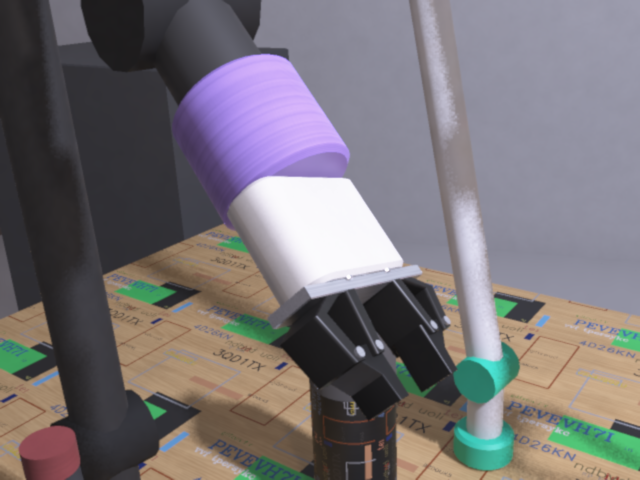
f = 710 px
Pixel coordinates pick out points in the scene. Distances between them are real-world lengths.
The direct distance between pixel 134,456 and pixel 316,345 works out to 0.402 meters.
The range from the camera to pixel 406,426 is 0.889 meters.
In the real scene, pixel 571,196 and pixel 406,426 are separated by 2.741 meters, point to point.
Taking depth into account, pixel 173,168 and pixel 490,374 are 1.093 meters apart.
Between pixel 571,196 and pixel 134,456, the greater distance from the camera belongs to pixel 571,196.
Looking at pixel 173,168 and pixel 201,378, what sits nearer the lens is pixel 201,378.
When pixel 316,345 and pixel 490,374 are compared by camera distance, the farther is pixel 490,374.
